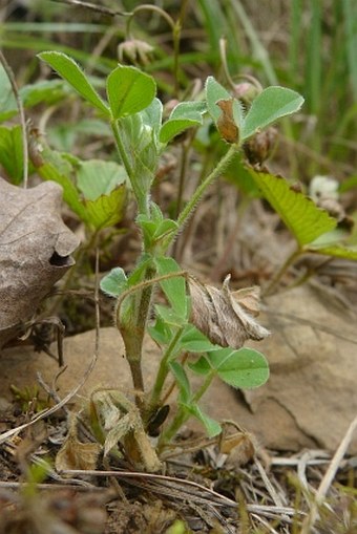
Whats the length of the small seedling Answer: Roughly 94 mm.
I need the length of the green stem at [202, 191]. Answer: Roughly 30 mm.
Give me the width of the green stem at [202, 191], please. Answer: Roughly 2 mm.
